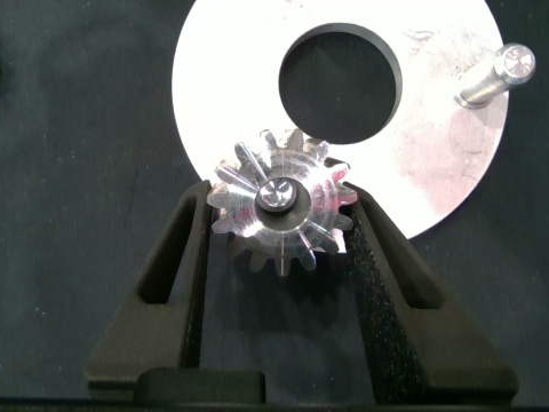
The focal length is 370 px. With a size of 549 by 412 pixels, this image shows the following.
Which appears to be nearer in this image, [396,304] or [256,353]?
[396,304]

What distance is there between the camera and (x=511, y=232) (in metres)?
0.166

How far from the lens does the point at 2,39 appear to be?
14.9 cm

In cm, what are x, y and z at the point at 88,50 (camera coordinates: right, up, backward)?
(-7.9, 6.6, -15.1)

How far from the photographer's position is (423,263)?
92mm

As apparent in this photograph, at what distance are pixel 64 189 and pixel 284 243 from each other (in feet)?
0.339

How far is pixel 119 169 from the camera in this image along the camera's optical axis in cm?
15.1

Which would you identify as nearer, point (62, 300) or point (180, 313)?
point (180, 313)

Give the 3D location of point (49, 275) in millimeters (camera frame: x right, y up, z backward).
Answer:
(-94, -29, -148)

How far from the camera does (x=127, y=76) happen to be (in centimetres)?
15.2

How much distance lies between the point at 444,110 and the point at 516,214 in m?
0.055

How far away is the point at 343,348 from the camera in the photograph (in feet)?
0.520

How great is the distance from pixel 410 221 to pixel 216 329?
0.299ft

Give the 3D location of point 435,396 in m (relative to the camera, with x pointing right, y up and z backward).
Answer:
(0.028, -0.033, -0.067)

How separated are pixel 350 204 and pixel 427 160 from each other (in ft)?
0.209

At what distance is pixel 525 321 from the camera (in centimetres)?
16.6

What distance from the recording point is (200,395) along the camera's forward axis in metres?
0.059

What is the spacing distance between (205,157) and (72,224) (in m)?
0.063

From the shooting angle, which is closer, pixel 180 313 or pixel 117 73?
pixel 180 313

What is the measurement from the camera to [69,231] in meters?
0.149

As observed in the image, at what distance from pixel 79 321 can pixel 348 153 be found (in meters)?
0.131
